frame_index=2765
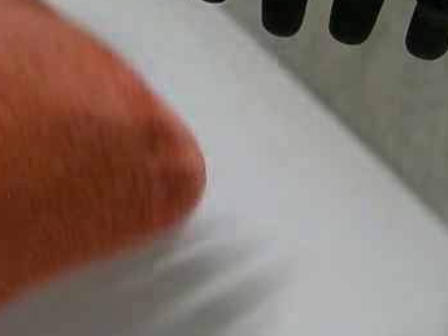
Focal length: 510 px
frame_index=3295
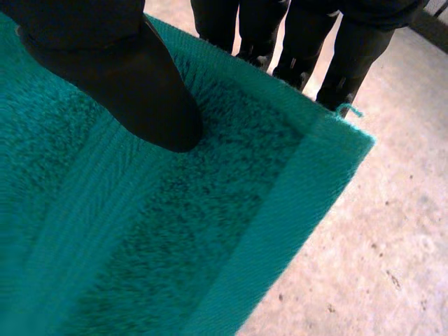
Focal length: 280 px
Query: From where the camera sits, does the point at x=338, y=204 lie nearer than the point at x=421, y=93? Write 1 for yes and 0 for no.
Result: 1
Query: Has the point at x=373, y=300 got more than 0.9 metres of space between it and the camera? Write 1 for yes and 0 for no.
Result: 0
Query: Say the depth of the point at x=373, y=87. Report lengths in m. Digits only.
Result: 0.899
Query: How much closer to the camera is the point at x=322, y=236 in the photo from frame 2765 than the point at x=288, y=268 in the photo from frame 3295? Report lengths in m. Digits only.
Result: 0.183
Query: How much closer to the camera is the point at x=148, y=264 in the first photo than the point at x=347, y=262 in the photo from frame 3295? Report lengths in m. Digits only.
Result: 0.352
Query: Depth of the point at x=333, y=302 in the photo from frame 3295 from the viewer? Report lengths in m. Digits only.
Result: 0.557
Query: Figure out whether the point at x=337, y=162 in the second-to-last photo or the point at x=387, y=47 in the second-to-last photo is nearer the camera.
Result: point at x=337, y=162 in the second-to-last photo
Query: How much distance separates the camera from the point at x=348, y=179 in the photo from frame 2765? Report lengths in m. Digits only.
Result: 0.525
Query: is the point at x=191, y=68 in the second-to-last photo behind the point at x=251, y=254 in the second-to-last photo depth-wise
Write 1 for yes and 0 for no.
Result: 1
